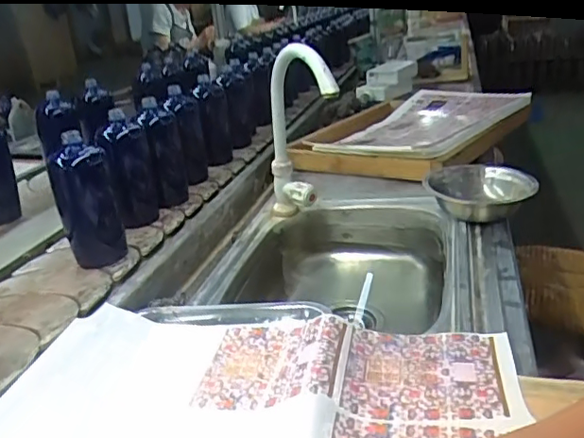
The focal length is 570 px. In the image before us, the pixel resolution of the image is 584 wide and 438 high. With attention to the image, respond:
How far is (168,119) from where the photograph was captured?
1.033 meters

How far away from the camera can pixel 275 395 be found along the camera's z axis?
536 millimetres

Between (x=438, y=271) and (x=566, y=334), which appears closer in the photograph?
(x=438, y=271)

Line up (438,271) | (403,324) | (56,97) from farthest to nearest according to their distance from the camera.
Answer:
(56,97)
(438,271)
(403,324)

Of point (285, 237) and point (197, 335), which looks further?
point (285, 237)

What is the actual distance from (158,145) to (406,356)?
64.5 centimetres

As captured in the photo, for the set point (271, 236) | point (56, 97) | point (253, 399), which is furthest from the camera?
point (56, 97)

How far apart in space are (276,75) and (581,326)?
0.734m

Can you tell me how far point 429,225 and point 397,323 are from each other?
232 millimetres

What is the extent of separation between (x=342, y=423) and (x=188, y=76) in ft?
4.980

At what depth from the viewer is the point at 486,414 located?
48.5cm

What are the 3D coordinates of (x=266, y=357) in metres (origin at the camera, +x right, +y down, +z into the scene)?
(-0.027, 0.146, 0.601)

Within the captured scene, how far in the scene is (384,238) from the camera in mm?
1016

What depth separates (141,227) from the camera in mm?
966

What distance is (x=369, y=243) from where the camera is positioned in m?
1.041

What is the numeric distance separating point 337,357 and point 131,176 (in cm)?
55.8

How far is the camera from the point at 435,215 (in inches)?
37.75

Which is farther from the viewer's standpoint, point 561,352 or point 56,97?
point 56,97

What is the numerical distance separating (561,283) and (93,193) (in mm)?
901

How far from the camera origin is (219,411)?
539mm

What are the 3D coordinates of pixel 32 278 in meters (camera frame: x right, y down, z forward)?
(-0.372, 0.086, 0.817)

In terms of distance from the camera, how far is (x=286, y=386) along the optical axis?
0.537 metres

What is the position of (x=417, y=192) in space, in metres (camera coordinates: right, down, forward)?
(0.227, -0.049, 1.030)
